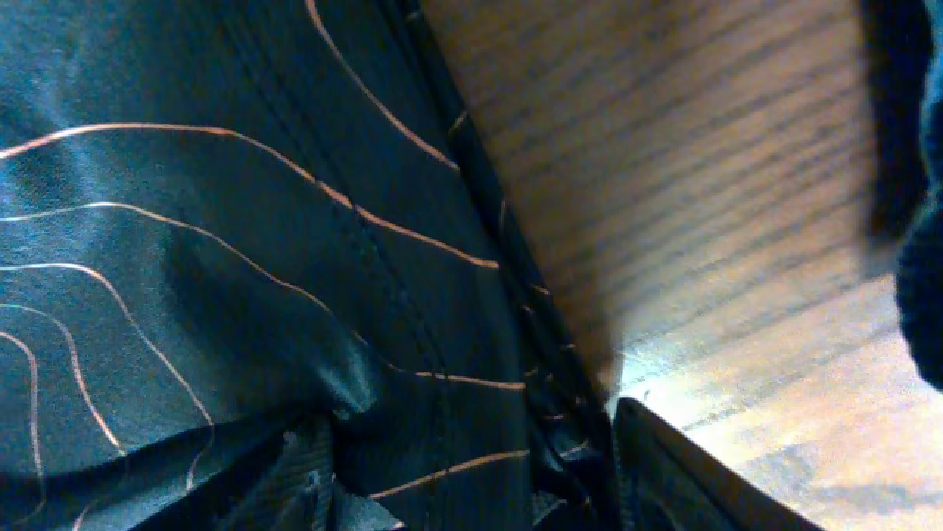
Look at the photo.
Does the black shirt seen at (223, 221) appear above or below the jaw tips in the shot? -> Above.
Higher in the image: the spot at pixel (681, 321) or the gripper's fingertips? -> The spot at pixel (681, 321).
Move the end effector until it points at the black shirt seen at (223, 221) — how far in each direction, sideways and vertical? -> Left by 0.041 metres, then up by 0.044 metres.
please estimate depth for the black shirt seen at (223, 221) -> ~0.081 metres.
